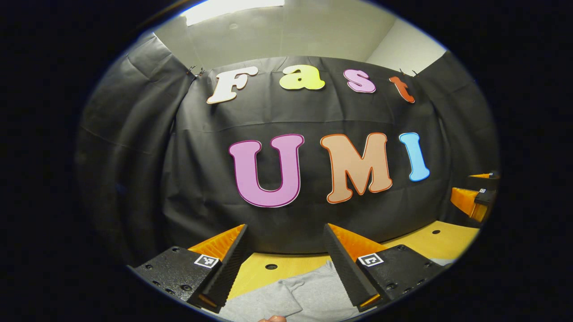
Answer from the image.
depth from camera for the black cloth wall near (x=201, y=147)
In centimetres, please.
59 centimetres.
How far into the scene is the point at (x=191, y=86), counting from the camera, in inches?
26 inches.
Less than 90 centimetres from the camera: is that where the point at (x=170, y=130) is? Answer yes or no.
Yes.
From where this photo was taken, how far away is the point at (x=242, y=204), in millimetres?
557 millimetres.
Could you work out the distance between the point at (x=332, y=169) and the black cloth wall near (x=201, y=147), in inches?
23 inches.
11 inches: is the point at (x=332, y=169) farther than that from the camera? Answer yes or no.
Yes.
